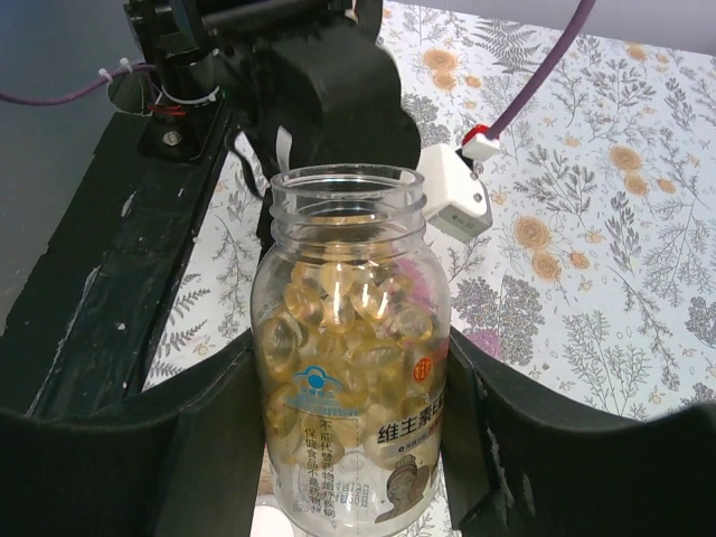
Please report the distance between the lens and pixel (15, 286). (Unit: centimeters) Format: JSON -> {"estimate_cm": 38.6}
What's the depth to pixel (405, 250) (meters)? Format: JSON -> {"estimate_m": 0.097}
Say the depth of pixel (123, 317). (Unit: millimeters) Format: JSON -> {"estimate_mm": 384}
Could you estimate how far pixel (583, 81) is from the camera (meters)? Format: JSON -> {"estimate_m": 0.591}
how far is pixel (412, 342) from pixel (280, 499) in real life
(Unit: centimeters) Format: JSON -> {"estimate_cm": 6.2}
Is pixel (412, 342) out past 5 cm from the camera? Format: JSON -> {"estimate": true}
